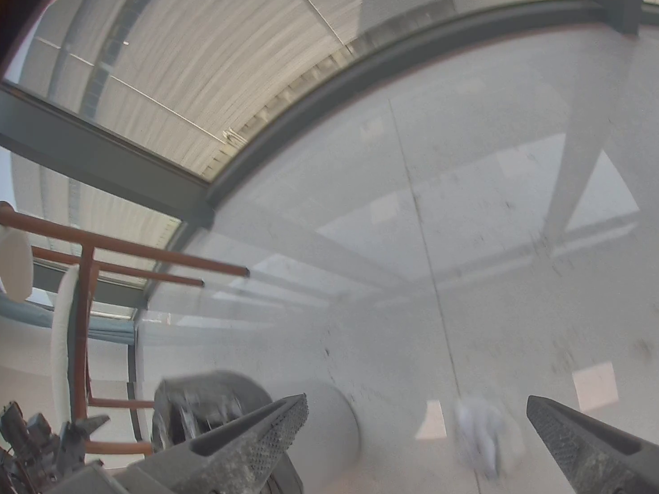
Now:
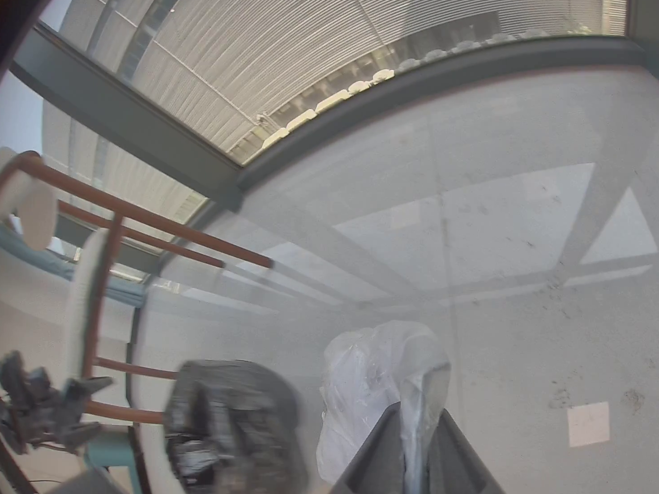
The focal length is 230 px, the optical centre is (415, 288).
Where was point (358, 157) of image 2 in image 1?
[324, 152]
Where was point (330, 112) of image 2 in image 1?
[289, 112]
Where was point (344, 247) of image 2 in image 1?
[319, 244]
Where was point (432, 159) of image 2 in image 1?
[398, 140]
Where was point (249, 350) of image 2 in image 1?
[240, 367]
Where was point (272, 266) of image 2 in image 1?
[249, 274]
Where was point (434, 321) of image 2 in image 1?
[422, 305]
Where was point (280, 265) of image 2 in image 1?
[259, 275]
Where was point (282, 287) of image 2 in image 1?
[263, 296]
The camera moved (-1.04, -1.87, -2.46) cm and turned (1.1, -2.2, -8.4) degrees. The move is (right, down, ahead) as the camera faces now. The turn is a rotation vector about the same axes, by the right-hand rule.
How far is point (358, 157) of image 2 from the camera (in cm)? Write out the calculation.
In image 1: (324, 152)
Lens distortion: too large to triangulate
Depth by eye ~ 53.9 cm
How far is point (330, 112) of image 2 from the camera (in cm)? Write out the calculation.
In image 1: (289, 112)
Lens distortion: too large to triangulate
Depth by eye ~ 55.6 cm
